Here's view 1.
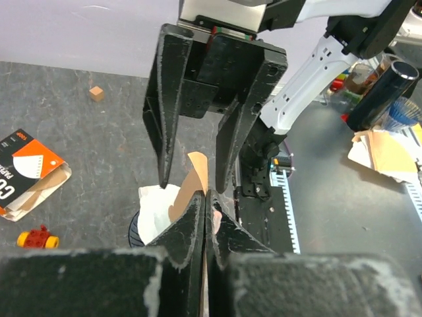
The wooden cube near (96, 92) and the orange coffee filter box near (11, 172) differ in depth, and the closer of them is the orange coffee filter box.
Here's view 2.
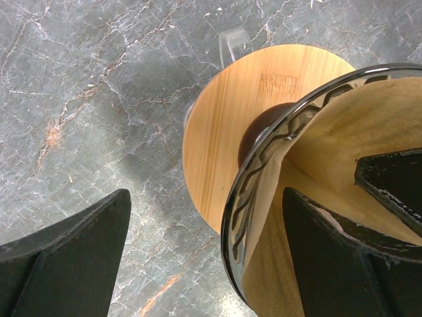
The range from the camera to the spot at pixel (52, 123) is 226 mm.
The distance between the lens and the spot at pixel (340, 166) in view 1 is 753 mm.
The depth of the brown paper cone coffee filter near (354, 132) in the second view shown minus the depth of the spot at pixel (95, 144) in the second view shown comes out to -109 mm.
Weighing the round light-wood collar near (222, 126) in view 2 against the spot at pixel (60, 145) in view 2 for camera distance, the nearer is the round light-wood collar near (222, 126) in view 2.
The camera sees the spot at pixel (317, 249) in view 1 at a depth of 608 mm.
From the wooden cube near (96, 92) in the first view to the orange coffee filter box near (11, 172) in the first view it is 287 mm.
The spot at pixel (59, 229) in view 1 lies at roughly 540 mm from the camera.
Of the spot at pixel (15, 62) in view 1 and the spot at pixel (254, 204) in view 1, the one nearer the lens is the spot at pixel (254, 204) in view 1.
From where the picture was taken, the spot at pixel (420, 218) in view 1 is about 705 mm away.
